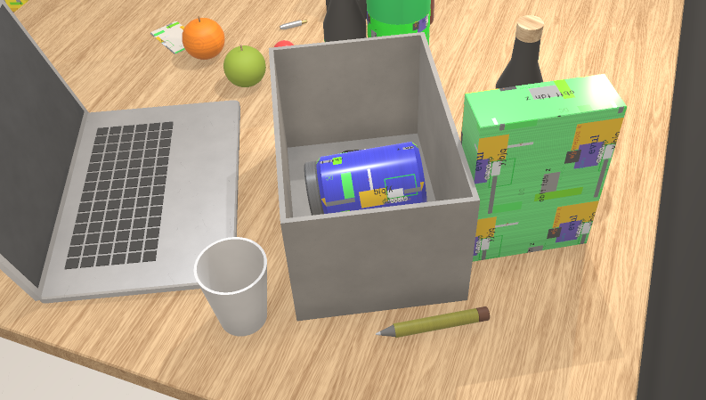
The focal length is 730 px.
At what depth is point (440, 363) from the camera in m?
0.795

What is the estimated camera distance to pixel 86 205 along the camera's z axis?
0.964m

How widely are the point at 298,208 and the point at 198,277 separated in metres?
0.221

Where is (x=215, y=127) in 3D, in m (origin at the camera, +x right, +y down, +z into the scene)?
(-0.200, -0.105, 1.063)

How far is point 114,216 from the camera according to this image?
37.33 inches

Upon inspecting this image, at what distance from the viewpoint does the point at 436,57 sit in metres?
1.179

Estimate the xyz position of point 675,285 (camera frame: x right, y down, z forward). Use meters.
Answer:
(0.343, 0.091, 0.777)

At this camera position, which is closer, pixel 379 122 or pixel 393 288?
pixel 393 288

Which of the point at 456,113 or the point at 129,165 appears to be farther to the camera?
the point at 456,113

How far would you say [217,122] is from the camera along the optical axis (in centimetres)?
107.1

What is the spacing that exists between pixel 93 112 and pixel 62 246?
26.3 cm

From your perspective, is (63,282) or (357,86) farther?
(357,86)

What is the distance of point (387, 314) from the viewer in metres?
0.842

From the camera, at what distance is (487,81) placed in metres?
1.131

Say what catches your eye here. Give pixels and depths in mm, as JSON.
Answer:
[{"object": "card", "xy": [170, 36], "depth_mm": 1248}, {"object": "jar", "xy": [366, 179], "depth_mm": 834}, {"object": "marker", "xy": [436, 322], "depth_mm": 814}, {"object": "cup", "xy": [231, 274], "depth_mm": 836}]

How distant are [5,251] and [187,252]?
203 millimetres

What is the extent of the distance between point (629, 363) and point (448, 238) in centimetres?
24.1

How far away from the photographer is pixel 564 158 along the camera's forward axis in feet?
2.570
